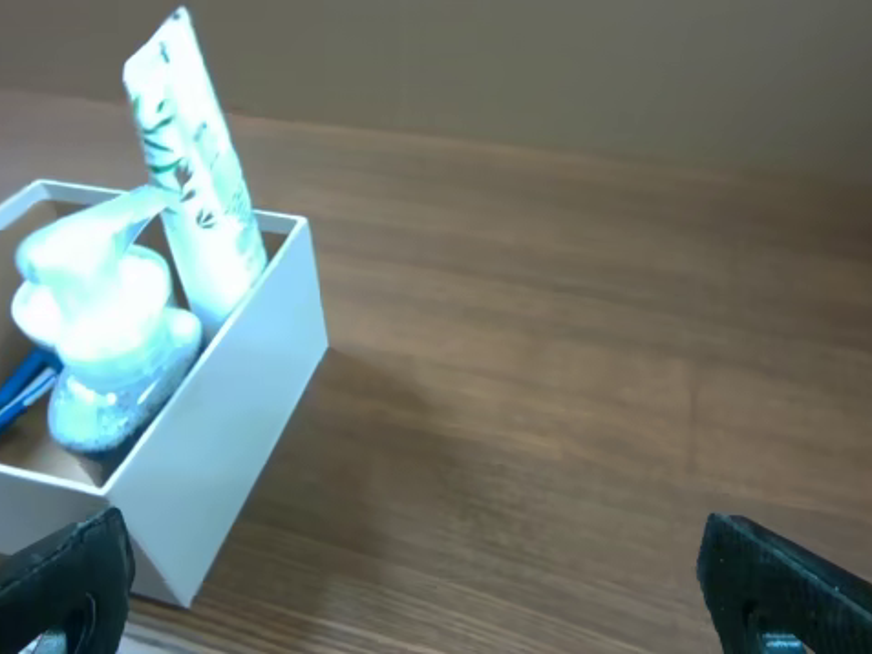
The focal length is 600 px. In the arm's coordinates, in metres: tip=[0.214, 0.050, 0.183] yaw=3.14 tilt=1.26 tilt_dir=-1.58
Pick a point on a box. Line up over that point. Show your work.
Box: at (218, 435)
Spot straight below the gripper: below the image
Gap right in the image: about -0.099 m
Gap up in the image: about 0.122 m
Image right, in the arm's axes = (cos(yaw), sin(yaw)) = (cos(3.14), sin(3.14)) = (-1.000, 0.002)
Image up, in the arm's axes = (-sin(yaw), cos(yaw)) = (-0.002, -1.000)
Move = gap right * image right + gap up * image up = -0.099 * (-1.000, 0.002) + 0.122 * (-0.002, -1.000) = (0.099, -0.122) m
Goal = tip + move = (0.214, 0.050) + (0.099, -0.122) = (0.313, -0.072) m
Distance to move = sqrt(0.099^2 + (-0.122)^2) = 0.157 m
Lined up before the move (within 0.02 m)? 0.157 >= 0.02, so no
